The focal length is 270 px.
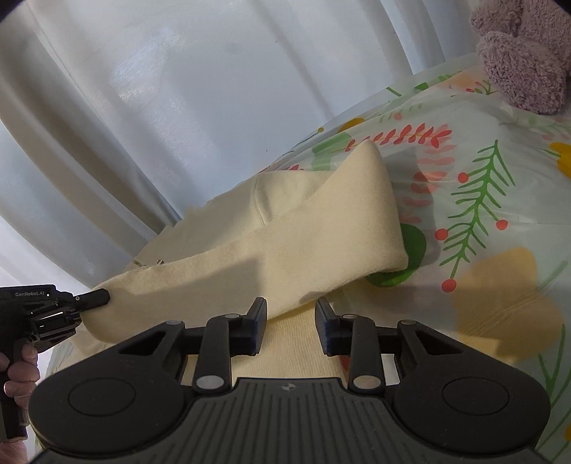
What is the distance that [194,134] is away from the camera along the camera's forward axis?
15.68 inches

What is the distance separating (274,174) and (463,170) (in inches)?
9.29

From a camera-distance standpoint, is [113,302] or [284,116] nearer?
[113,302]

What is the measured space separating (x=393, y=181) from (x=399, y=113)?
0.11 m

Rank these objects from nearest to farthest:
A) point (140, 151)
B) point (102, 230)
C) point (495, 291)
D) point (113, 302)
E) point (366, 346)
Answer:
point (366, 346)
point (495, 291)
point (113, 302)
point (140, 151)
point (102, 230)

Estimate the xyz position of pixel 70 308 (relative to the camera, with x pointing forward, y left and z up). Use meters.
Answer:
(0.188, 0.213, -0.064)

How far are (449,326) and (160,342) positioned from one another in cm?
14.6

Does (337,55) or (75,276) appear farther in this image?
(75,276)

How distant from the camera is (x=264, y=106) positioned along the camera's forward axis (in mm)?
394

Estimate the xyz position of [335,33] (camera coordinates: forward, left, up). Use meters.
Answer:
(0.311, -0.072, 0.322)

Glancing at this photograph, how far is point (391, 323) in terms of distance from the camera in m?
0.15

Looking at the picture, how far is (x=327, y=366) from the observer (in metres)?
0.15

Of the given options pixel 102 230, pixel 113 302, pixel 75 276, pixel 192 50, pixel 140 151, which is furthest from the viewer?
pixel 75 276

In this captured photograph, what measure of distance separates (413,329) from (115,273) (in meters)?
0.62

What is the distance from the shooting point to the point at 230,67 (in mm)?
336

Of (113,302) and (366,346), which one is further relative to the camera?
(113,302)

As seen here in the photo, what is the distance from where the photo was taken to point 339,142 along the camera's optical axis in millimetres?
317

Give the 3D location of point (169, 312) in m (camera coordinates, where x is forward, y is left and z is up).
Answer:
(0.209, 0.103, -0.060)

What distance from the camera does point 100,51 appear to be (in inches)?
10.03

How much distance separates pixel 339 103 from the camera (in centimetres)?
40.5

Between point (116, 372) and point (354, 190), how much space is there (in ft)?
0.56

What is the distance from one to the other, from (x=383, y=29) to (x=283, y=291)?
42.0 cm

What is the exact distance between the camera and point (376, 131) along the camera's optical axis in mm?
281
